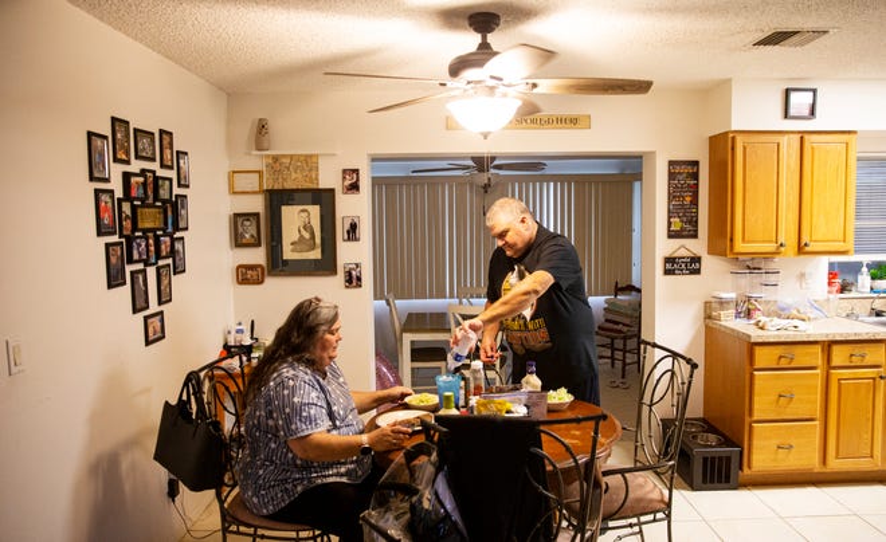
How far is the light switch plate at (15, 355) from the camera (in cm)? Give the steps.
Edges: (13, 339), (16, 374)
Physical size ≈ 11.1 cm
Size in pixels = √((16 − 13)² + (374 − 339)²) = 35 px
Focal length ≈ 620 px
Distance from the camera = focal length × physical size ÷ size in pixels = 620 × 11.1 ÷ 35 = 196.6 cm
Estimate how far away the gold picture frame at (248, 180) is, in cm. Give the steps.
Edges: (228, 182), (263, 182)
Physical size ≈ 21.9 cm
Size in pixels = 263 − 228 = 35 px
Distance from the camera = focal length × physical size ÷ size in pixels = 620 × 21.9 ÷ 35 = 387.9 cm
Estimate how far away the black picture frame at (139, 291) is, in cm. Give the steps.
Edges: (137, 269), (141, 312)
Physical size ≈ 19.1 cm
Size in pixels = √((141 − 137)² + (312 − 269)²) = 43 px
Distance from the camera = focal length × physical size ÷ size in pixels = 620 × 19.1 ÷ 43 = 275.4 cm
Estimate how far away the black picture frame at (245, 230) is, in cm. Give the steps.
Edges: (247, 212), (247, 247)
Physical size ≈ 22.7 cm
Size in pixels = 247 − 212 = 35 px
Distance from the camera = focal length × physical size ÷ size in pixels = 620 × 22.7 ÷ 35 = 402.1 cm
